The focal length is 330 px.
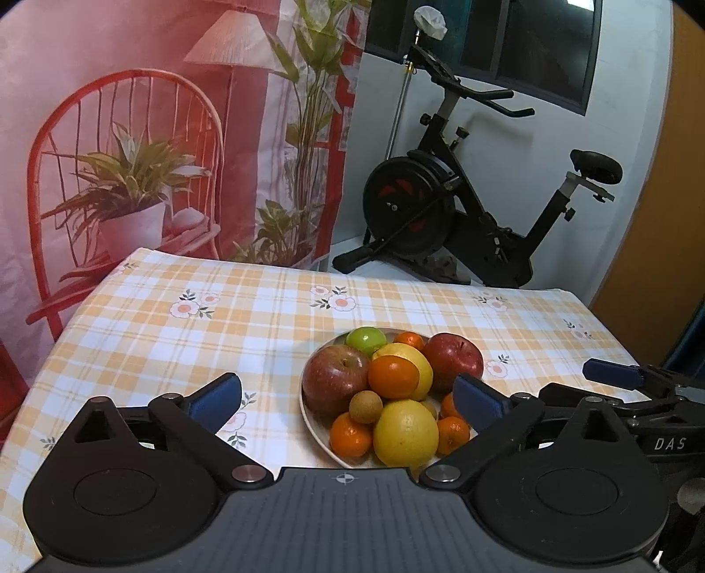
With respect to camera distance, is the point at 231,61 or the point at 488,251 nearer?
the point at 231,61

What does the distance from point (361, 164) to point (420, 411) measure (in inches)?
57.73

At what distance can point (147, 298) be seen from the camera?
0.391 m

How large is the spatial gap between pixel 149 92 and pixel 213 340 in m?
0.417

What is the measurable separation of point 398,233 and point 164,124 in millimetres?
1171

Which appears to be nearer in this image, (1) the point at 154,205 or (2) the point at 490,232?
(1) the point at 154,205

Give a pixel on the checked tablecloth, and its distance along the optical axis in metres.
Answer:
[176,348], 0.332 metres

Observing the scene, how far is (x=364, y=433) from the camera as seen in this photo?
0.826ft

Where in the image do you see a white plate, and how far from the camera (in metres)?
(323, 440), 0.262 metres

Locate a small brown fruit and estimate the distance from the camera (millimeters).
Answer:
[366,407], 249 millimeters

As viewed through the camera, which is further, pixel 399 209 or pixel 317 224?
pixel 399 209

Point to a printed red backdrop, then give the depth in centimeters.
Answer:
[132,132], 40.1 centimeters

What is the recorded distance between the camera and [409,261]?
155.8cm

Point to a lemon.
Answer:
(419, 359)

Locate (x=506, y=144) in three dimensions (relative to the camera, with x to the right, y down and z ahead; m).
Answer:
(0.724, -0.694, 1.244)

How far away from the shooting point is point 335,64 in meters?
0.734

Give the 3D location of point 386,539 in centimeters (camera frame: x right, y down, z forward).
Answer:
(0.7, 3.9, 4.3)

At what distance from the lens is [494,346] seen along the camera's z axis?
423 millimetres

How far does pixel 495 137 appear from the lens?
4.154ft

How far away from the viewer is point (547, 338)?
0.452 metres

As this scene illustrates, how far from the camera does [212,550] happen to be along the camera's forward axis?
37 millimetres

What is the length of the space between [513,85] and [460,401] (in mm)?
1688

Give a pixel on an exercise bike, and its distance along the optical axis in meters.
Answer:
(441, 212), 1.297 meters
